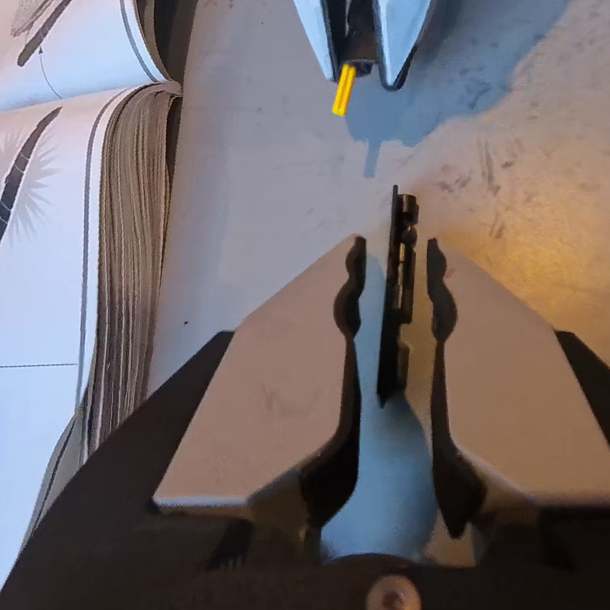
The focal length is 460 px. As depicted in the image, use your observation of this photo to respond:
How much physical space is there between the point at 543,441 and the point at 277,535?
4.1 cm

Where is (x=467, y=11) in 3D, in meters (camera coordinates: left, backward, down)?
(-0.061, -0.159, -0.111)

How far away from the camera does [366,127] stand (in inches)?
6.71

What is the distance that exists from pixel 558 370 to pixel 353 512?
91mm

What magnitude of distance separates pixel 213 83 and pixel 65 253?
0.095 metres

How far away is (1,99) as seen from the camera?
247 mm

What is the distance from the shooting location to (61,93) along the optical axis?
231 mm

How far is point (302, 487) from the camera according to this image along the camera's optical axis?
2.75 inches

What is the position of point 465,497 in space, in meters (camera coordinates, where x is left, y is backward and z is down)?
(-0.025, -0.069, 0.030)

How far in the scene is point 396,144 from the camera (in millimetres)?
163

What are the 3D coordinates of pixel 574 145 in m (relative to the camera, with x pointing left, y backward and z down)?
(-0.087, -0.132, -0.052)

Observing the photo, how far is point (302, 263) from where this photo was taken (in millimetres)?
173

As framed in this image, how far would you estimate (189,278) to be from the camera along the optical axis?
196mm

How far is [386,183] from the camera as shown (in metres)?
0.162

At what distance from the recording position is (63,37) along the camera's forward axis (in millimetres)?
219
